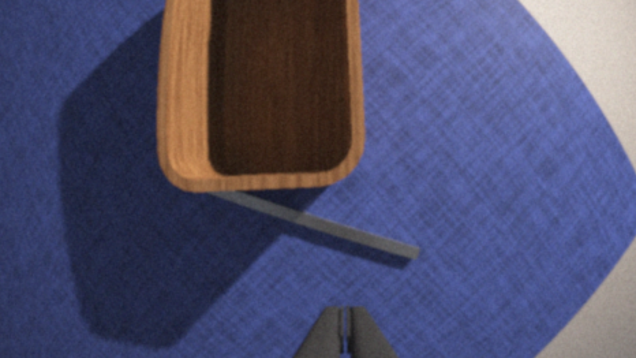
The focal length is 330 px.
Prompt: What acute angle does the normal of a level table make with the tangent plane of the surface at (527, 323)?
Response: 90 degrees.

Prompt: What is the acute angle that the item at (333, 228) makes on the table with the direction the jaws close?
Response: 18 degrees.

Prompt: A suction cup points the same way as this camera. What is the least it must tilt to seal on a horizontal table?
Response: 4 degrees.

